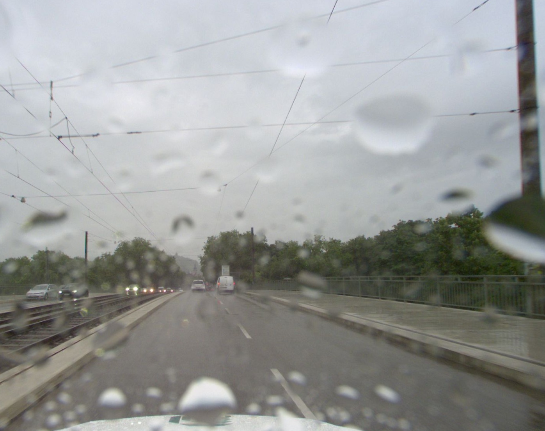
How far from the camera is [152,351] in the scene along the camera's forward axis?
23.1ft

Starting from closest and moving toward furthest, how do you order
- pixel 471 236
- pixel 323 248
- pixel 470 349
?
pixel 470 349, pixel 471 236, pixel 323 248

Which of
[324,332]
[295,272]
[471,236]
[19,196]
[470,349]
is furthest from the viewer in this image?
[295,272]

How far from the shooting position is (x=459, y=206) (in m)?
56.8

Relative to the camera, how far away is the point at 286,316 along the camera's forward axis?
14528 millimetres

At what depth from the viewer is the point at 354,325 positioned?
11.5m

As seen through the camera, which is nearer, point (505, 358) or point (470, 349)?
point (505, 358)

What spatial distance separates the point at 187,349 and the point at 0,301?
27.2 metres

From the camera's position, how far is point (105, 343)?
23.5 feet

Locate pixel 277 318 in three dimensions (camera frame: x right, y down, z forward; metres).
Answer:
(0.10, 3.62, 13.34)

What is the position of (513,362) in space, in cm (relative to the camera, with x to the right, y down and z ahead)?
(352, 223, 629)

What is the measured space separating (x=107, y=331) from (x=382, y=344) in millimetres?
6406

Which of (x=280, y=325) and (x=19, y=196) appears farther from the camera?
(x=19, y=196)

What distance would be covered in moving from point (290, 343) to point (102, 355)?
13.5ft

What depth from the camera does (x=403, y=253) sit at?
6244cm

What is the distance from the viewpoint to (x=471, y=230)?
57.1 meters

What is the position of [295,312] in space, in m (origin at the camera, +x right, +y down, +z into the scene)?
(0.86, 4.01, 15.94)

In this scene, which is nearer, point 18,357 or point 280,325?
point 18,357

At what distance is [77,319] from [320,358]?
960 cm

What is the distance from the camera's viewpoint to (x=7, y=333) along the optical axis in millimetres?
8299

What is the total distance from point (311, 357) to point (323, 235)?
77.5m

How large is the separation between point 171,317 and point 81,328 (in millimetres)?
4056

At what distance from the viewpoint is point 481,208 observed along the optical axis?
5494cm
